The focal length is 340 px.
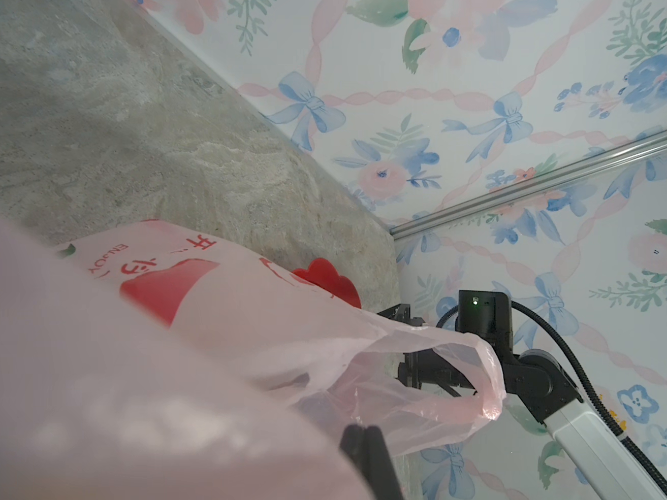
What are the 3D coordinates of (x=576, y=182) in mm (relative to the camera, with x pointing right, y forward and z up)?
(615, 800, 159)

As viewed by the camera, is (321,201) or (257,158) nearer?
(257,158)

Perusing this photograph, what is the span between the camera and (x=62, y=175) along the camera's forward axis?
338 mm

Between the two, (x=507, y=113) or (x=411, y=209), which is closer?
(x=507, y=113)

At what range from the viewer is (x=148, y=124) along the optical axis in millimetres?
425

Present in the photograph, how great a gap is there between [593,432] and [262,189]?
0.53m

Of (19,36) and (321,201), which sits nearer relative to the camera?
(19,36)

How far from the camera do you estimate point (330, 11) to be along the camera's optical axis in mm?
492

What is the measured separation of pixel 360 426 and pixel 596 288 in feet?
2.83

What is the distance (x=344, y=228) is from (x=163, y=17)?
0.45m

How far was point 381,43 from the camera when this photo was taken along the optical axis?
53.3cm

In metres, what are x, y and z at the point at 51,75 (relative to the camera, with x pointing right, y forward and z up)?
(-0.266, 0.352, 0.156)

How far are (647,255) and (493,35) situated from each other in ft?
1.84

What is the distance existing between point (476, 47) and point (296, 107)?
0.33m

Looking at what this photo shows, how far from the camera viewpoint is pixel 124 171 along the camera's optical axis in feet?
1.26

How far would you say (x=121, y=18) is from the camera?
0.43 metres

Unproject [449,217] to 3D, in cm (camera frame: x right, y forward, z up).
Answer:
(33.6, 95.1, 8.6)

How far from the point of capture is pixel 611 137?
719mm

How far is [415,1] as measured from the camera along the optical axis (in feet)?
1.57

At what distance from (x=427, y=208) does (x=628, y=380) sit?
0.58 m

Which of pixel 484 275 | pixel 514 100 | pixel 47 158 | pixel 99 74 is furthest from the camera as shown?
pixel 484 275

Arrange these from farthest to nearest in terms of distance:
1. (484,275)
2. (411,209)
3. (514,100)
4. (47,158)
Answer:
1. (411,209)
2. (484,275)
3. (514,100)
4. (47,158)

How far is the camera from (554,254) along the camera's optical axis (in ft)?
2.58
